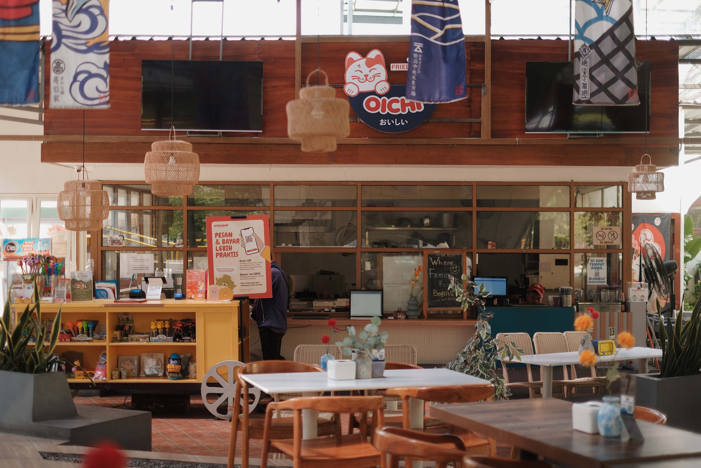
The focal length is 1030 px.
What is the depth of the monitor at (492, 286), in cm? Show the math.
Edge pixels: (474, 281), (506, 281)
True size: about 34.9 cm
Apparent size = 506 - 474 = 32 px
Depth = focal length * true size / apparent size = 1030 * 34.9 / 32 = 1123.3 cm
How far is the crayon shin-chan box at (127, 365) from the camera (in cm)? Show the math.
Edge pixels: (117, 366), (139, 366)
True size: about 21.1 cm
Apparent size = 139 - 117 = 22 px
Depth = focal length * true size / apparent size = 1030 * 21.1 / 22 = 987.9 cm
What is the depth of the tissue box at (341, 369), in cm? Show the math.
Edge pixels: (327, 369), (355, 369)
True size: about 15.4 cm
Apparent size = 355 - 327 = 28 px
Depth = focal length * true size / apparent size = 1030 * 15.4 / 28 = 566.5 cm
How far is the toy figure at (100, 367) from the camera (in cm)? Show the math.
Edge pixels: (102, 352), (102, 380)
True size: about 26.8 cm
Apparent size = 380 - 352 = 28 px
Depth = focal length * true size / apparent size = 1030 * 26.8 / 28 = 985.9 cm
